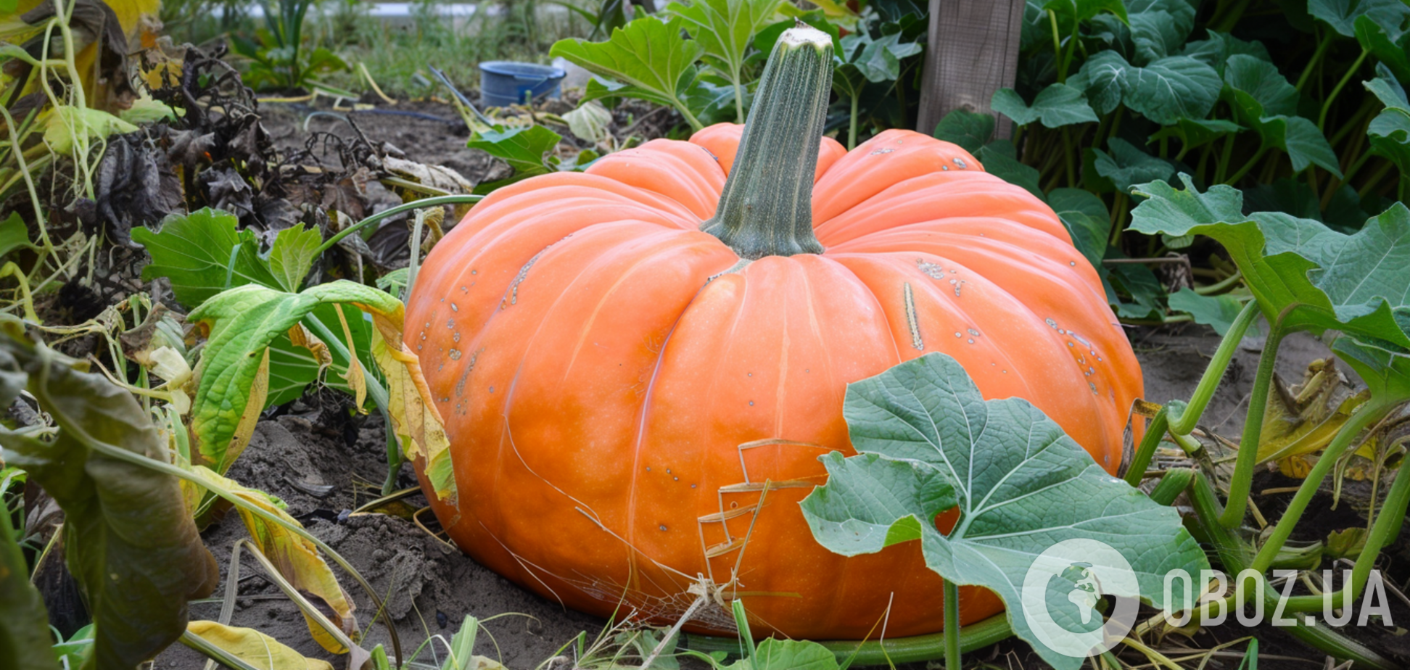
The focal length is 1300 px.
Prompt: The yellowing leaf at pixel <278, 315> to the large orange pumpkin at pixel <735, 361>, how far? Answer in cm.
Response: 36.2

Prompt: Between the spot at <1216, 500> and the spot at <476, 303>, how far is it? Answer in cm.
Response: 69.8

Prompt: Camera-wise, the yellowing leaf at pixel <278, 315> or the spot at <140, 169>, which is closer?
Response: yellowing leaf at pixel <278, 315>

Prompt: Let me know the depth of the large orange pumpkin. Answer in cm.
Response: 107.7

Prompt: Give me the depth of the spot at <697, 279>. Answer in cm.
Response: 114.5

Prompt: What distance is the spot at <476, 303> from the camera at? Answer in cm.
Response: 118.9

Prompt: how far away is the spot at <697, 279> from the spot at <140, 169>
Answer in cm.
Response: 71.5

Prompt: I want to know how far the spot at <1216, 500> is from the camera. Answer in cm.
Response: 118.0

